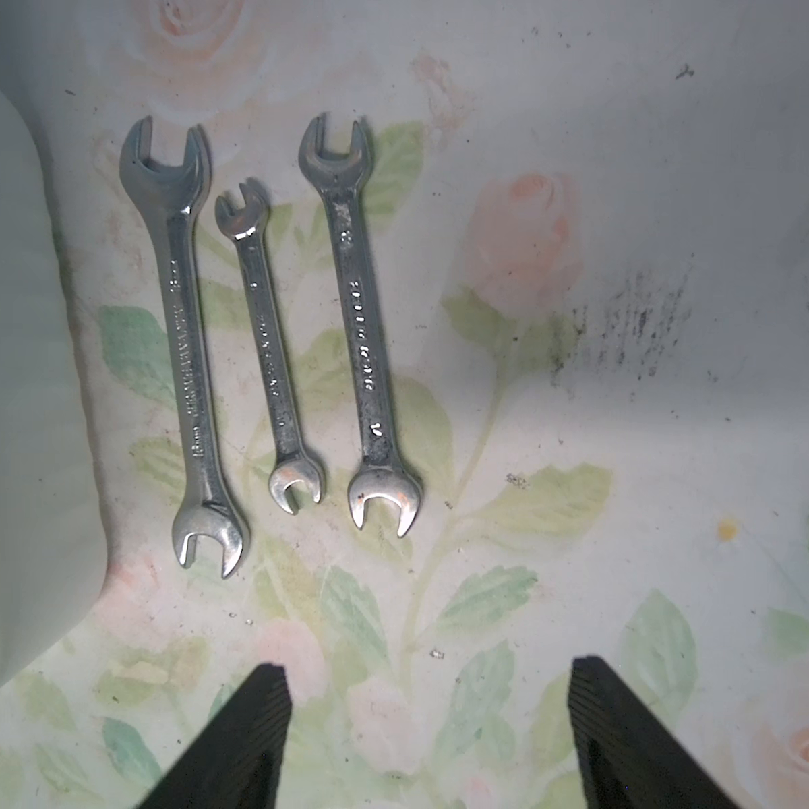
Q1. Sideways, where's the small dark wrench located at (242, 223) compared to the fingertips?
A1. left by 6.8 centimeters

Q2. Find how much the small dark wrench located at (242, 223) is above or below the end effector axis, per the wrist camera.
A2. up by 7.1 centimeters

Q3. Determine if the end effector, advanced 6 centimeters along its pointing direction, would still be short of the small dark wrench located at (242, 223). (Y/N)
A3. Y

